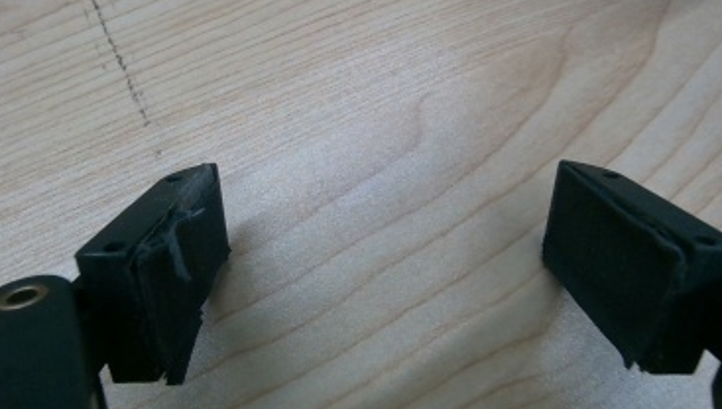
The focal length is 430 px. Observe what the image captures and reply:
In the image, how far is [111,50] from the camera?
0.445 ft

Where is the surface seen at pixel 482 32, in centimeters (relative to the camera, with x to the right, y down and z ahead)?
(4.0, -5.6, 13.9)

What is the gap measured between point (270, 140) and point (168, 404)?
0.232ft

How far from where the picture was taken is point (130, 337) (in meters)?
0.067

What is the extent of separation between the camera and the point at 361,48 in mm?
136

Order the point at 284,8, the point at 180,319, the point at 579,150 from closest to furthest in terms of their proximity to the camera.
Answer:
the point at 180,319 → the point at 579,150 → the point at 284,8

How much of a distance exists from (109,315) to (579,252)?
85mm

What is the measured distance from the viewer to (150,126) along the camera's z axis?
124mm

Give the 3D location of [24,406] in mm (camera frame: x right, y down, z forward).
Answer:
(-37, 22, 47)

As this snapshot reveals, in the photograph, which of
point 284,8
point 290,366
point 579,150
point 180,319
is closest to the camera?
point 180,319

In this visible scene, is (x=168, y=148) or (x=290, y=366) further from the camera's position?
(x=168, y=148)

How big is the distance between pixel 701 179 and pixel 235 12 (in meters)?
0.150

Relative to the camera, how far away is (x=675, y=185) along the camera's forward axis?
4.60 inches

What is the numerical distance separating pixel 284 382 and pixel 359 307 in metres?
0.024

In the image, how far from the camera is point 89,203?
114mm

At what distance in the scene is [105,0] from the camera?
0.145 meters

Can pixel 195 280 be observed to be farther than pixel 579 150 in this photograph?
No

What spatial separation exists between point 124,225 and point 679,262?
0.087 m

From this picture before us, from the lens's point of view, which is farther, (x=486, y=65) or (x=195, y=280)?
(x=486, y=65)

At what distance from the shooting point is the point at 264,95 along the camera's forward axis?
5.06 inches

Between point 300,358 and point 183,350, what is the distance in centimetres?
2.9

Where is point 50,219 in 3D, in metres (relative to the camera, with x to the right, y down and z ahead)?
(-0.083, 0.004, 0.112)

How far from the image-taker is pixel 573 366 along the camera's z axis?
98mm
